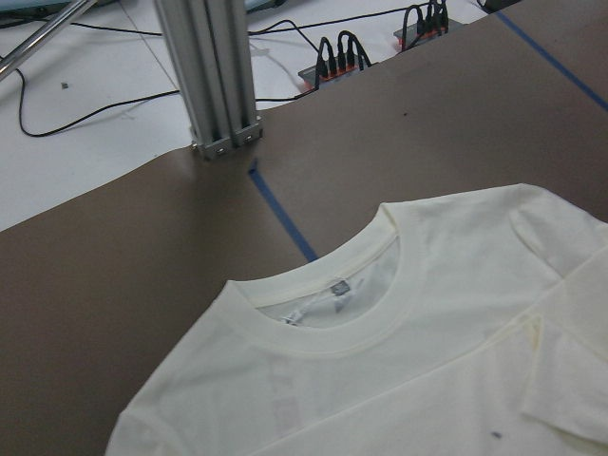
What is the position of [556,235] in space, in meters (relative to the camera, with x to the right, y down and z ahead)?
(0.241, 0.004, 0.422)

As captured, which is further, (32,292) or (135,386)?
(32,292)

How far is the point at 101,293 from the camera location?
384 millimetres

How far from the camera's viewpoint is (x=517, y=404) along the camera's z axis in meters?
0.350

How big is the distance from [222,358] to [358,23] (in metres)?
0.580

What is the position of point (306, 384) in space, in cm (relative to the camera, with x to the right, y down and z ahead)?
(0.1, 12.3, 35.4)

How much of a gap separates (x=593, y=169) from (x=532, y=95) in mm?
111

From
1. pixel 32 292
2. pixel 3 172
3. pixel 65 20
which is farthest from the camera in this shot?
pixel 65 20

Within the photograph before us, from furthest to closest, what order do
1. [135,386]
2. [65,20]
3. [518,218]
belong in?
[65,20]
[518,218]
[135,386]

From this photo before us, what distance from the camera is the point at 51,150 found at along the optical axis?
1.893 feet

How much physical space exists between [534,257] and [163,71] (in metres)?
0.548

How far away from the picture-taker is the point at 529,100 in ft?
1.656

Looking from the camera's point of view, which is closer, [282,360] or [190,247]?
[282,360]

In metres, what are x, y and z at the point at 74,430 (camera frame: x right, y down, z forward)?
(-0.174, 0.152, 0.334)

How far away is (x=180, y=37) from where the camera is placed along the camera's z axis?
319mm

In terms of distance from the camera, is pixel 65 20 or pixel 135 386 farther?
pixel 65 20

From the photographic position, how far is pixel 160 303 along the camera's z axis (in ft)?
1.252

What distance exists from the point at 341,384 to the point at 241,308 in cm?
10.4

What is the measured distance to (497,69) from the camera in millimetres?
526

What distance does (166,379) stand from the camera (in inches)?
13.82

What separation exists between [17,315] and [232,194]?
0.212 m

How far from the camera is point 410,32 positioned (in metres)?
0.662

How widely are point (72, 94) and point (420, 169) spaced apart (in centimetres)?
49.4
